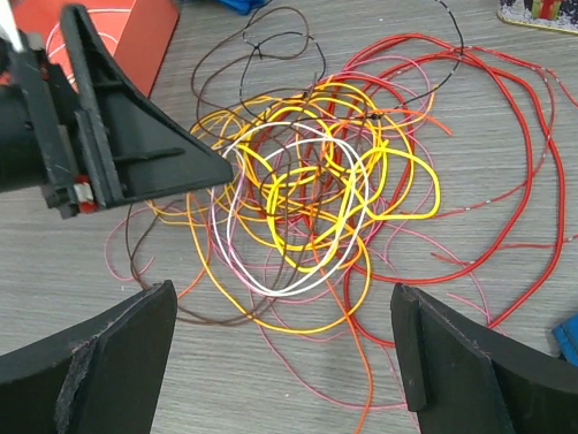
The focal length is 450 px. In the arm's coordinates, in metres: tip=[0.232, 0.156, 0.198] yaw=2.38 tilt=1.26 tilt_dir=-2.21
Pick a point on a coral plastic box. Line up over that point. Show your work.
Coral plastic box: pixel (132, 12)
Where the gripper would land: (376, 361)
Gap right in the picture: about -0.196 m
Gap up in the picture: about 0.314 m
Picture right, in the arm's axes = (cos(yaw), sin(yaw)) = (cos(2.38), sin(2.38)) = (-0.724, 0.690)
Picture up, in the arm's axes = (-sin(yaw), cos(yaw)) = (-0.690, -0.724)
Move = gap right * picture right + gap up * picture up = -0.196 * (-0.724, 0.690) + 0.314 * (-0.690, -0.724) = (-0.075, -0.363) m
New position = tip + move = (0.232, 0.156) + (-0.075, -0.363) = (0.157, -0.207) m
Distance to move = sqrt((-0.075)^2 + (-0.363)^2) = 0.371 m
Lined up before moving (within 0.02 m)? 0.371 >= 0.02, so no
